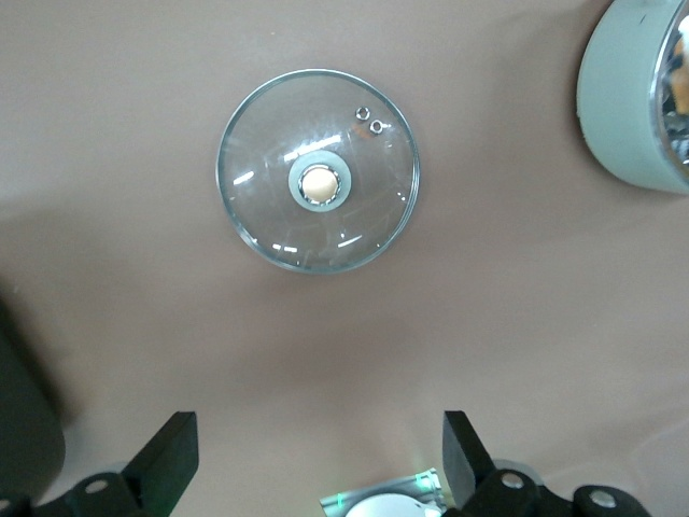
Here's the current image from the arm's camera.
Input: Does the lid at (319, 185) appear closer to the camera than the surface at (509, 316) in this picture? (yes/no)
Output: Yes
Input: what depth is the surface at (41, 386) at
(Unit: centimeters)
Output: 56.5
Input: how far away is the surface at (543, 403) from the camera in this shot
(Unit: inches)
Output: 24.9
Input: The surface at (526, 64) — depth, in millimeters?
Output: 474
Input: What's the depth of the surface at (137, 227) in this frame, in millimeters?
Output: 505
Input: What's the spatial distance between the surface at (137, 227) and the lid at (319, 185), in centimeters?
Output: 23.8
